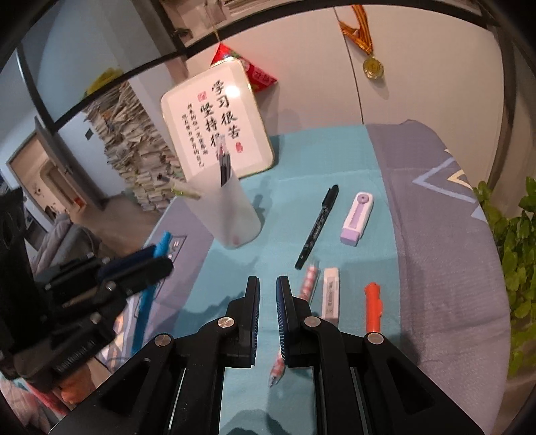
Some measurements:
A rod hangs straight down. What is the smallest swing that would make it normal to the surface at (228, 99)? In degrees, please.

65

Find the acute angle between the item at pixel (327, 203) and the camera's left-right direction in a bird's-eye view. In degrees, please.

58

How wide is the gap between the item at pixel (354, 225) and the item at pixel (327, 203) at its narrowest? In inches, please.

1.2

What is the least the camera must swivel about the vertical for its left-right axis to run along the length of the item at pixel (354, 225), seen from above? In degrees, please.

55

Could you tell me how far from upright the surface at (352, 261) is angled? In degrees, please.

90

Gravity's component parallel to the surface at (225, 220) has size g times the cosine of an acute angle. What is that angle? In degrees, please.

1

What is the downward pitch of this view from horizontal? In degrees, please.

42

